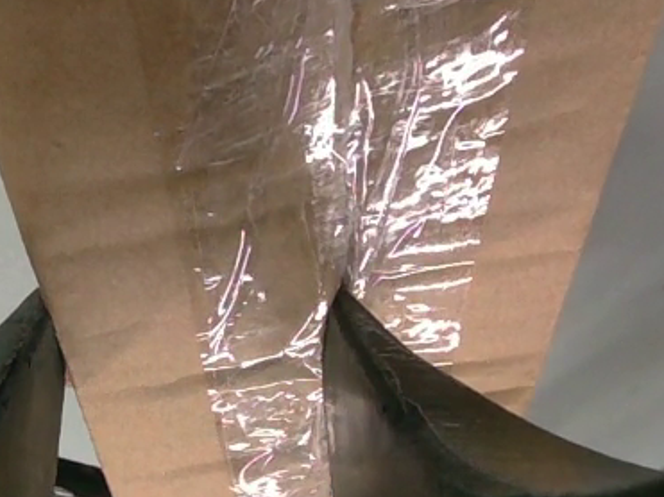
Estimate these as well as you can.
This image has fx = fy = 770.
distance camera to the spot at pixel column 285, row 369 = 0.147 m
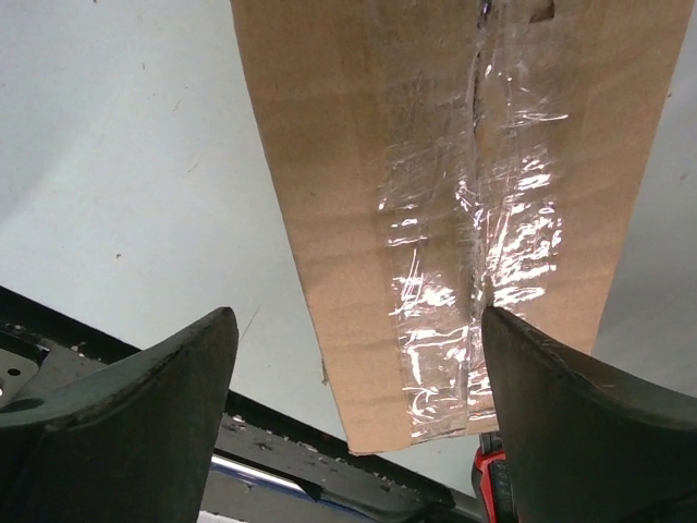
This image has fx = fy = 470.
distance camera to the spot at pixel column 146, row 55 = 0.196 m
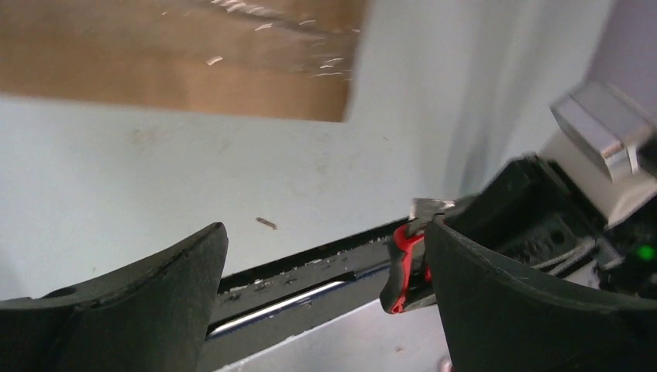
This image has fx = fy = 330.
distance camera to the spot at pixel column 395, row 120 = 0.400 m
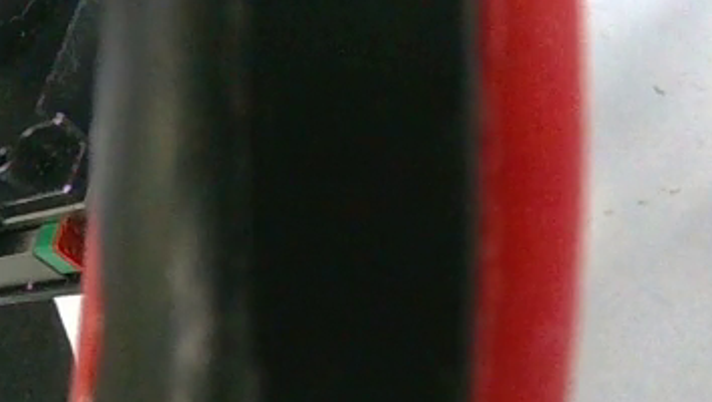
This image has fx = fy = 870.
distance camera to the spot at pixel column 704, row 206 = 0.380 m
